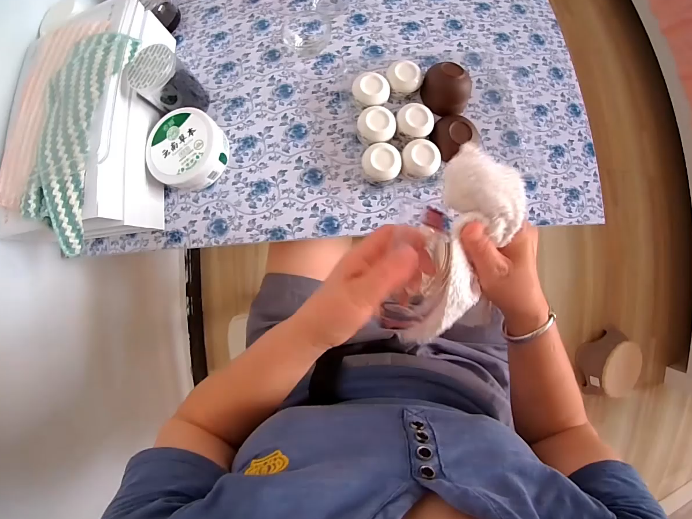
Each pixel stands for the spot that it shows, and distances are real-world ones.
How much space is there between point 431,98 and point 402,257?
248 mm

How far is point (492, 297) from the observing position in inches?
10.30

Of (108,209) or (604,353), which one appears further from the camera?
(604,353)

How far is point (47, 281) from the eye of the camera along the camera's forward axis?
0.432m

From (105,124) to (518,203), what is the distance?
0.372 meters

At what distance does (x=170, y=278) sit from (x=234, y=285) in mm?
207

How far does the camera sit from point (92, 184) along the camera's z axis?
0.279 metres

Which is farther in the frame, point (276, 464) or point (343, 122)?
point (343, 122)

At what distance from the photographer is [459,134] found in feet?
1.223

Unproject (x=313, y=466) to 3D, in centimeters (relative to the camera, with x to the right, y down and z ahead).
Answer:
(-1.9, 12.5, 18.8)

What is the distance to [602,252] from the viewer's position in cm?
108.7

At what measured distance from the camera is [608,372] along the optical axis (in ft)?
2.896

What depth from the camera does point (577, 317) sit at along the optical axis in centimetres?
108.1

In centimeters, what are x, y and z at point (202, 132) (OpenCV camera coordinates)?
(-16.2, -14.4, 36.0)

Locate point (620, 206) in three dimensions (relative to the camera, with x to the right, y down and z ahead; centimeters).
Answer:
(112.6, -21.3, 112.3)

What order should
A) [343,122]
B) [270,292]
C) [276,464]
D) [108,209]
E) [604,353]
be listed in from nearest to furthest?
[276,464] → [108,209] → [343,122] → [270,292] → [604,353]

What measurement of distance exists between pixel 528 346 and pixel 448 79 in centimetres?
30.3

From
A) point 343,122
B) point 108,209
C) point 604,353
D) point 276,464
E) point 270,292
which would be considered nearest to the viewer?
point 276,464

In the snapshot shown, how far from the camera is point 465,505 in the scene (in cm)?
15.6

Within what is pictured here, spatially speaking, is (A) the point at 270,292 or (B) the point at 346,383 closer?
(B) the point at 346,383

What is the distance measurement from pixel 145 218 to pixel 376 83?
31.6 cm

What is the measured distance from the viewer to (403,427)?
23.5cm

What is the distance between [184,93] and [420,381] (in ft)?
1.440
